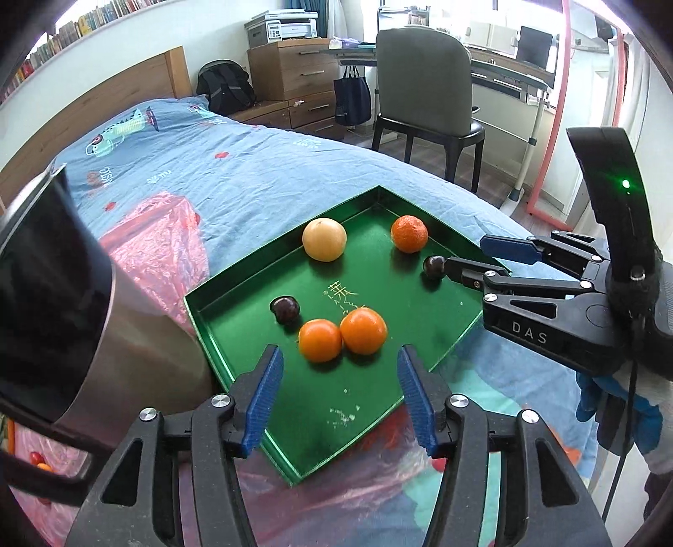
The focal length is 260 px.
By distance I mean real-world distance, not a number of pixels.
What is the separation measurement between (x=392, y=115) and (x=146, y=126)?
1.095 m

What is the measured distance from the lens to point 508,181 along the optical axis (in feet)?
4.269

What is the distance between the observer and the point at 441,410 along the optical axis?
0.229ft

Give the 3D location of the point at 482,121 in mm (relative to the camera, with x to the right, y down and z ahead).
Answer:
(831, -938, 1094)

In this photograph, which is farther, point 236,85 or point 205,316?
point 236,85

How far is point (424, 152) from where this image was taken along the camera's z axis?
1.616 metres

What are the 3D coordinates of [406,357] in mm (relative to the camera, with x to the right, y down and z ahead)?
(29, 31, 105)

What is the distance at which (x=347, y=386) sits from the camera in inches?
8.53

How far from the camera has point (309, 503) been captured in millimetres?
146

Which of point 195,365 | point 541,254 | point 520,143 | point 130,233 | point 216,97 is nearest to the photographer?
point 541,254

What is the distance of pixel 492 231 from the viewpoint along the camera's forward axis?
31.1cm

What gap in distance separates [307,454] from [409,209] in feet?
1.007

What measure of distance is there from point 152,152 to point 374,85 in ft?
4.751

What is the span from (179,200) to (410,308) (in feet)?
1.531

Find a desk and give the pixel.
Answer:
(504,71)

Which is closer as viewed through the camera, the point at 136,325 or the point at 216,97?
the point at 136,325

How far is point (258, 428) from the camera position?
0.076 m

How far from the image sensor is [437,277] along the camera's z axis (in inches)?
10.63
